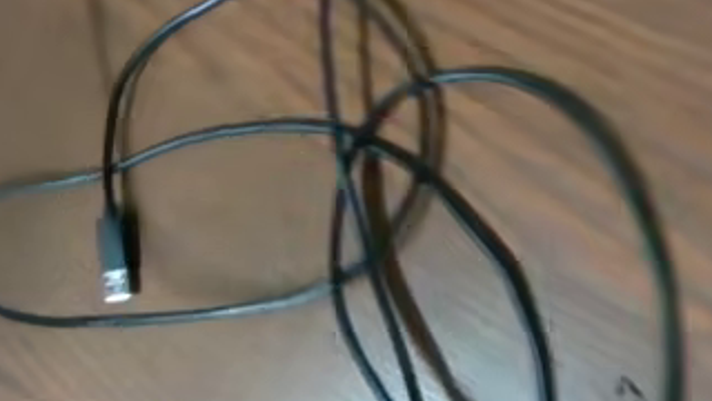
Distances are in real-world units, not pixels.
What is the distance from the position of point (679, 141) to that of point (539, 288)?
6.8cm

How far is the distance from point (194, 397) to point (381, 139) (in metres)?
0.140

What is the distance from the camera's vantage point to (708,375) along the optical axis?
0.714 feet

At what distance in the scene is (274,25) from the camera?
324 millimetres

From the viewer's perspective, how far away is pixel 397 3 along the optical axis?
295 millimetres

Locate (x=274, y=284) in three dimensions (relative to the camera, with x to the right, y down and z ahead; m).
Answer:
(-0.033, 0.035, 0.305)

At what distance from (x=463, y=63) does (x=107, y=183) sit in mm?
187

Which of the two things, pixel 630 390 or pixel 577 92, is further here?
pixel 577 92

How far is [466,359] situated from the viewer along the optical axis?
258 millimetres

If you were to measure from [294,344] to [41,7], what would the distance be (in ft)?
0.810

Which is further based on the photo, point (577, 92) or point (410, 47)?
point (410, 47)

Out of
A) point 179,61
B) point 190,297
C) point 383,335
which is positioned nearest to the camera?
point 383,335

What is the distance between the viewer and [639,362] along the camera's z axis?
0.750 feet

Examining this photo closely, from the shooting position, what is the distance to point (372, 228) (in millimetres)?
285

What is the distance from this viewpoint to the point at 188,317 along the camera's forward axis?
32.4 cm

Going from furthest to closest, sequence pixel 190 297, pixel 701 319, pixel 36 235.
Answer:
pixel 36 235 → pixel 190 297 → pixel 701 319

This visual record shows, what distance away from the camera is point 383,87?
0.292m

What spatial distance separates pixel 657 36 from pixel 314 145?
5.48 inches

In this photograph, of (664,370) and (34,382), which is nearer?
(664,370)

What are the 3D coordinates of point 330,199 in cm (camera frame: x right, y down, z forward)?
(-1.0, 0.0, 29.7)

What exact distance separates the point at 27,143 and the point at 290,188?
6.89 inches

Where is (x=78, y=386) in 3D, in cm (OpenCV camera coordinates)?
(-13.4, 9.0, 35.4)

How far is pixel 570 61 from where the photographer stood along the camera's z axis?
0.255 m
